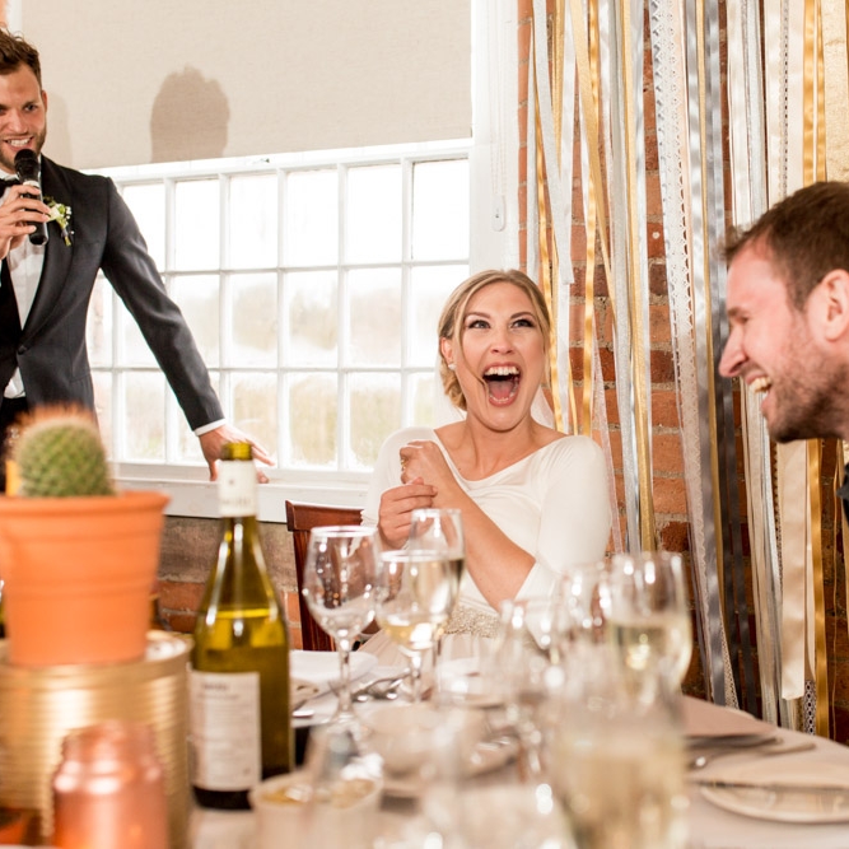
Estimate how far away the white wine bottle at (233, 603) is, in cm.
104.1
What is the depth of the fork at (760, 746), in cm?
110.7
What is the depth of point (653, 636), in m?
1.066
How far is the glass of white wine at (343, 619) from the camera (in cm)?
118.7
